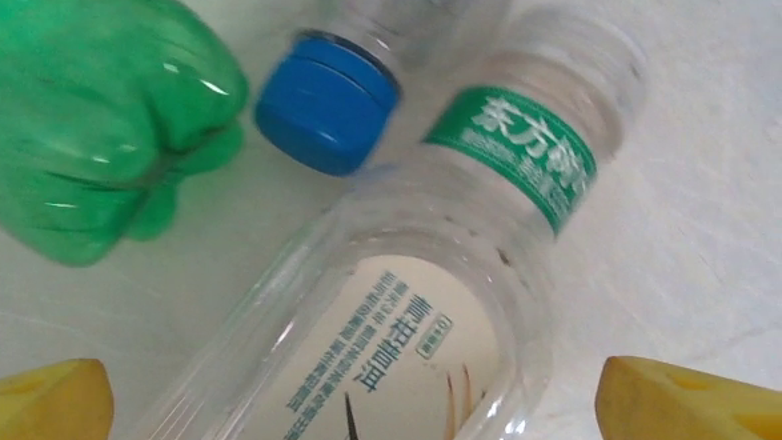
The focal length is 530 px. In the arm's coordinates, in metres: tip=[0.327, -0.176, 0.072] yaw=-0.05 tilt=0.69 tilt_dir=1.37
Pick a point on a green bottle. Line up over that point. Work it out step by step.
Green bottle: pixel (84, 91)
Where the gripper would land: (352, 387)
Error right in the picture ≈ -0.050 m
Error up in the picture ≈ 0.053 m
Picture right, in the arm's axes = (cos(yaw), sin(yaw)) = (cos(-0.05), sin(-0.05)) = (0.999, -0.050)
Picture up, in the arm's axes = (-sin(yaw), cos(yaw)) = (0.050, 0.999)
Move = error right * picture right + error up * picture up = -0.050 * (0.999, -0.050) + 0.053 * (0.050, 0.999) = (-0.047, 0.055) m
Goal = tip + move = (0.327, -0.176) + (-0.047, 0.055) = (0.280, -0.121) m
Distance to move = sqrt((-0.047)^2 + 0.055^2) = 0.072 m
Already lined up (within 0.02 m)? 0.072 >= 0.02, so no
